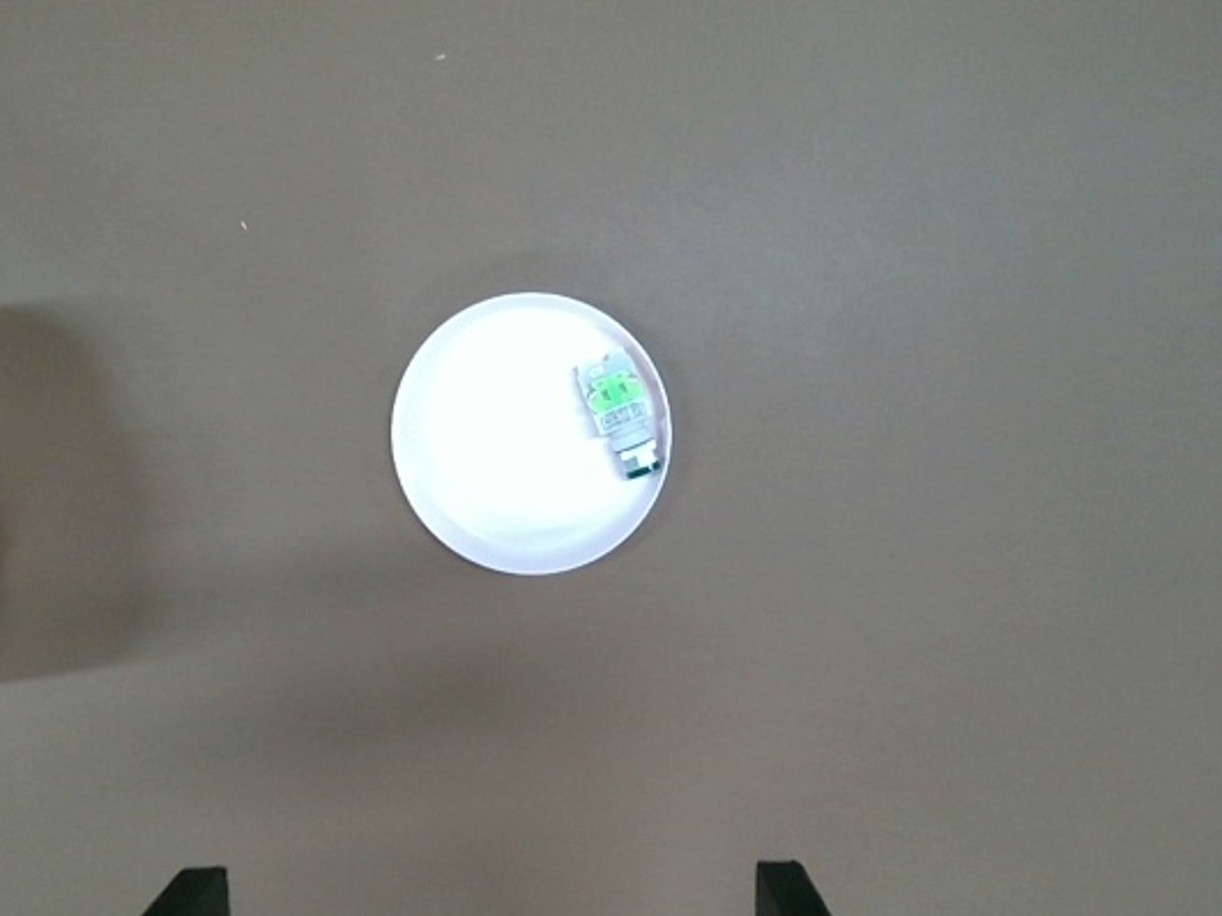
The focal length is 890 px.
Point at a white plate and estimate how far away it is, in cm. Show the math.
Location: (505, 466)
Endpoints: (433, 335), (630, 532)
Span in the image = sqrt((630 - 433)^2 + (532 - 335)^2) = 279 px
Physical span: about 18.3 cm
Distance = focal length * physical span / span in the image = 890 * 18.3 / 279 = 58.4 cm
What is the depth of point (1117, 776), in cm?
63.1
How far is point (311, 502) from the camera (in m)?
0.615
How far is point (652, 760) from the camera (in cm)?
64.0
